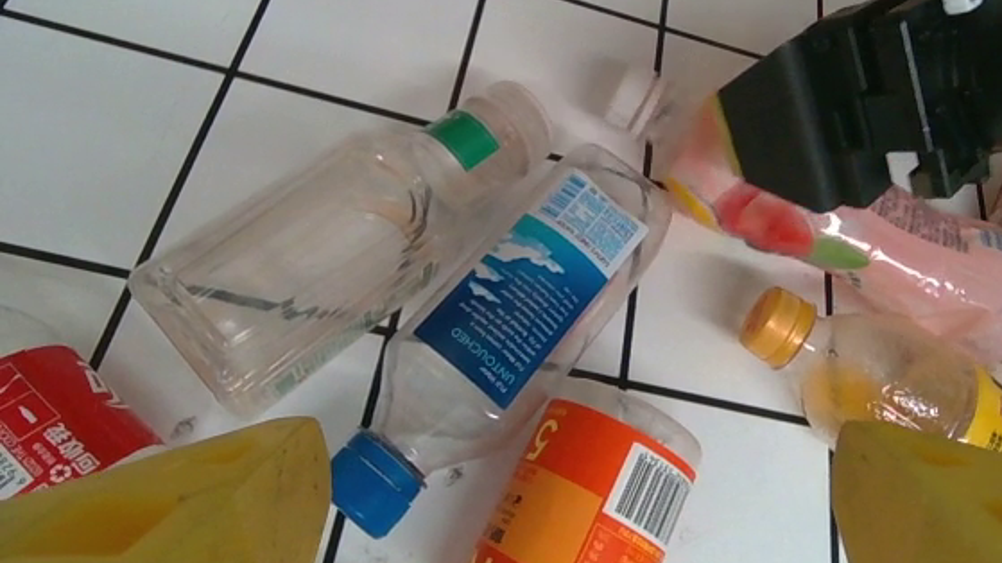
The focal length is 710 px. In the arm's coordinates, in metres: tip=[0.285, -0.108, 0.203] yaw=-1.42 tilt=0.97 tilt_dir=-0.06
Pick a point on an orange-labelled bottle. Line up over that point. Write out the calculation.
Orange-labelled bottle: at (583, 524)
Spot straight below the gripper: (427, 525)
Offset right in the picture ~ 0.041 m
Offset up in the picture ~ -0.001 m
Picture right, in the arm's axes = (cos(yaw), sin(yaw)) = (cos(-1.42), sin(-1.42)) = (0.150, -0.989)
Picture up, in the arm's axes = (-sin(yaw), cos(yaw)) = (0.989, 0.150)
Move = offset right * picture right + offset up * picture up = 0.041 * (0.150, -0.989) + (-0.001) * (0.989, 0.150) = (0.005, -0.041) m
Target = tip + move = (0.285, -0.108) + (0.005, -0.041) = (0.290, -0.149) m
Length of the move = sqrt(0.005**2 + (-0.041)**2) = 0.041 m
Already lined up (within 0.02 m)? 0.041 >= 0.02, so no
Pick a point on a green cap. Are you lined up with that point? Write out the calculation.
Green cap: at (465, 138)
Spot straight below the gripper: (427, 525)
Offset right in the picture ~ -0.002 m
Offset up in the picture ~ 0.137 m
Picture right, in the arm's axes = (cos(yaw), sin(yaw)) = (cos(-1.42), sin(-1.42)) = (0.150, -0.989)
Picture up, in the arm's axes = (-sin(yaw), cos(yaw)) = (0.989, 0.150)
Move = offset right * picture right + offset up * picture up = -0.002 * (0.150, -0.989) + 0.137 * (0.989, 0.150) = (0.135, 0.023) m
Target = tip + move = (0.285, -0.108) + (0.135, 0.023) = (0.420, -0.085) m
Length of the move = sqrt(0.135**2 + 0.023**2) = 0.137 m
Lined up (within 0.02 m)? 0.137 >= 0.02, so no
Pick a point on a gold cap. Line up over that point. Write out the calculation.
Gold cap: at (778, 327)
Spot straight below the gripper: (427, 525)
Offset right in the picture ~ 0.129 m
Offset up in the picture ~ 0.072 m
Picture right, in the arm's axes = (cos(yaw), sin(yaw)) = (cos(-1.42), sin(-1.42)) = (0.150, -0.989)
Picture up, in the arm's axes = (-sin(yaw), cos(yaw)) = (0.989, 0.150)
Move = offset right * picture right + offset up * picture up = 0.129 * (0.150, -0.989) + 0.072 * (0.989, 0.150) = (0.091, -0.117) m
Target = tip + move = (0.285, -0.108) + (0.091, -0.117) = (0.376, -0.225) m
Length of the move = sqrt(0.091**2 + (-0.117)**2) = 0.148 m
Already lined up (within 0.02 m)? 0.148 >= 0.02, so no
